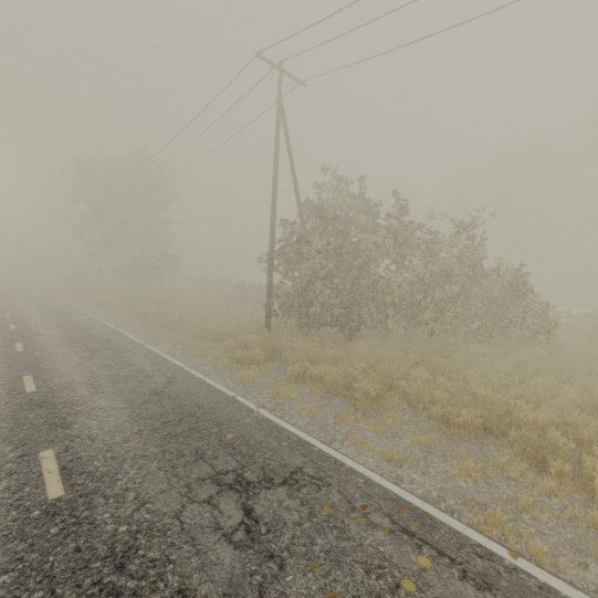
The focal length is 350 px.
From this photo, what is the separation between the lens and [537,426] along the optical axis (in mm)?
7013

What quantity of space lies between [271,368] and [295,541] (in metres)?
7.39

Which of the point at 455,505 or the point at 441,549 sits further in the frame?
the point at 455,505

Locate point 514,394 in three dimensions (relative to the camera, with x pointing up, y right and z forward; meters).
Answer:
(-2.27, 5.17, 8.25)

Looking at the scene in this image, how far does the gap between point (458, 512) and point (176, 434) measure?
471 cm

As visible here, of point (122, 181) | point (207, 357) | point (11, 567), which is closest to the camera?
point (11, 567)

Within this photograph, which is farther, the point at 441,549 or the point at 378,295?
the point at 378,295

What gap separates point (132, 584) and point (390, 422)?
17.0 ft

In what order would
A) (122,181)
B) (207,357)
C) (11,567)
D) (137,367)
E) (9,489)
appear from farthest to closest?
(122,181) > (207,357) > (137,367) > (9,489) > (11,567)

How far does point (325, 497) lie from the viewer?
482 centimetres

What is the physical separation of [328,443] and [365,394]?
1.83 metres

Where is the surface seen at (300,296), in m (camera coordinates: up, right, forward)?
(0.12, 0.10, 17.19)

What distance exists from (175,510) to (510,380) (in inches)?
365

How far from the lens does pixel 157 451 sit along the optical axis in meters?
5.99

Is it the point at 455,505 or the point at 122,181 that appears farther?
the point at 122,181

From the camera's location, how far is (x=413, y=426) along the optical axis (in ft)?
24.0

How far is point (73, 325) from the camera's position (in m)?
17.7

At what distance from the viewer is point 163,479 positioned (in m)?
5.23

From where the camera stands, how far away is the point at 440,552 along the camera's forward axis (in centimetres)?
391

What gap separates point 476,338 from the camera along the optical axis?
14.0 m
